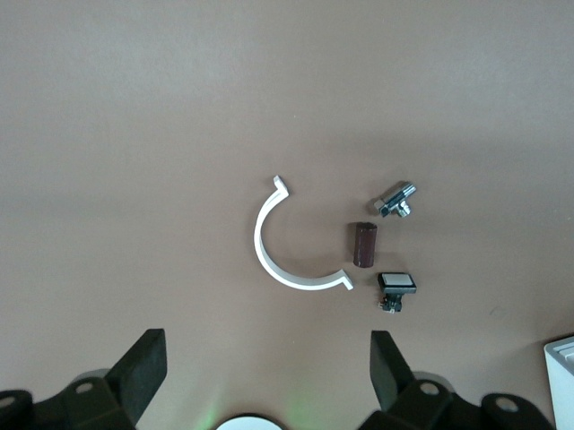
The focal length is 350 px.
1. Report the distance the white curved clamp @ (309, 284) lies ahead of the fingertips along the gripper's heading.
Around 35.3 cm
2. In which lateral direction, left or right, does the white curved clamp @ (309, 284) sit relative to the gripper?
Right
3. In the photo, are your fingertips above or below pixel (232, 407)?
Above
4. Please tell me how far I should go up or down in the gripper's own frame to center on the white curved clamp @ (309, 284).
6.7 cm down
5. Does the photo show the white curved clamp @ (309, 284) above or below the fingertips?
Above
